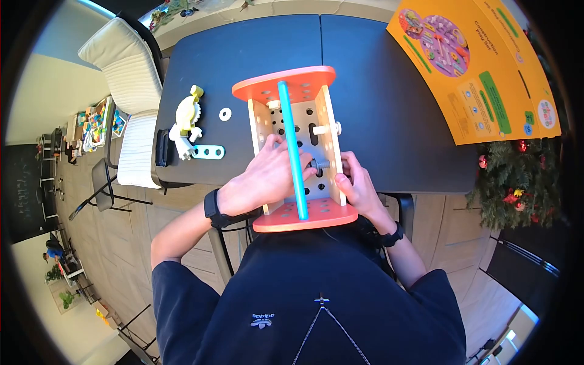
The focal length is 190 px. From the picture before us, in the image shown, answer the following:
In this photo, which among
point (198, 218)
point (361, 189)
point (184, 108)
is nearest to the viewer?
point (198, 218)

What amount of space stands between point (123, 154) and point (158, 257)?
3.686 ft

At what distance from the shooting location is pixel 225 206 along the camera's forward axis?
0.904ft

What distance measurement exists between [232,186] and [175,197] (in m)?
1.29

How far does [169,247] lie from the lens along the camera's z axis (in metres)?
0.27

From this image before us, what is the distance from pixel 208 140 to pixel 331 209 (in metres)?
0.35

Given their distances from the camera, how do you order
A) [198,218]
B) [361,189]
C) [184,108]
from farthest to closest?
1. [184,108]
2. [361,189]
3. [198,218]

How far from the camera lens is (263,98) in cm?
34.1

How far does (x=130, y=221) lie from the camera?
1353mm

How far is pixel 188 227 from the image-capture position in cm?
27.3

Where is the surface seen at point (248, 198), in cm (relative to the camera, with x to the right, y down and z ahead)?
(-6.1, 3.1, 27.5)

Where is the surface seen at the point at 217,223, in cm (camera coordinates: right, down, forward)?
(-11.3, 7.2, 27.6)

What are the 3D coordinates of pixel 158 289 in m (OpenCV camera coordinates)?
(-0.217, 0.186, 0.212)

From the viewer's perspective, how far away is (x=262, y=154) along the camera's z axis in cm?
32.0

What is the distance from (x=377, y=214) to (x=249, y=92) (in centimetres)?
34.5

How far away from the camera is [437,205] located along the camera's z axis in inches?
39.37

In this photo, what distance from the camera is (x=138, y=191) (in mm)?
1317

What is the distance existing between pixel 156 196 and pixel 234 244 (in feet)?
2.67

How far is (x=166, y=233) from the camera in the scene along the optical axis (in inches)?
10.91

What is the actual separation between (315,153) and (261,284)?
0.29 metres

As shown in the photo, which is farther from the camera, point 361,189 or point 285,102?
point 361,189

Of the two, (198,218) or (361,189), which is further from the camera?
(361,189)
